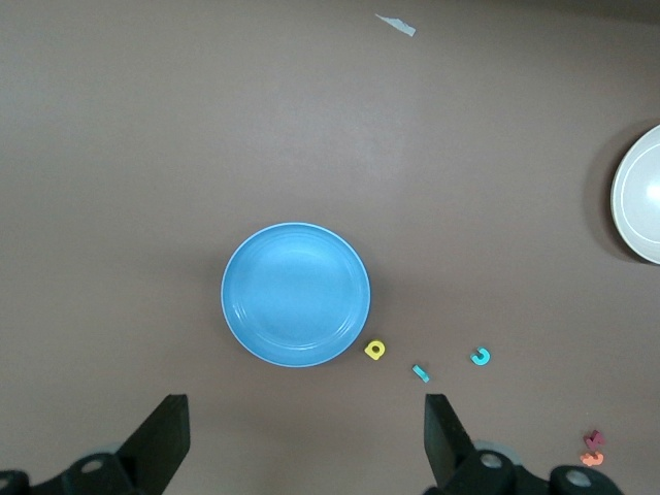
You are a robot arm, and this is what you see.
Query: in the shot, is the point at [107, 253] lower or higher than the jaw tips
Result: higher
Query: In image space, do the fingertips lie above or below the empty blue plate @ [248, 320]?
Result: below
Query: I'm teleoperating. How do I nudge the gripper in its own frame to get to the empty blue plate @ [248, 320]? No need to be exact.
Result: left 0.11 metres, down 0.07 metres and forward 0.38 metres
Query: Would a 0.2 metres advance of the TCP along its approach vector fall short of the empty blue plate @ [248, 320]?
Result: yes
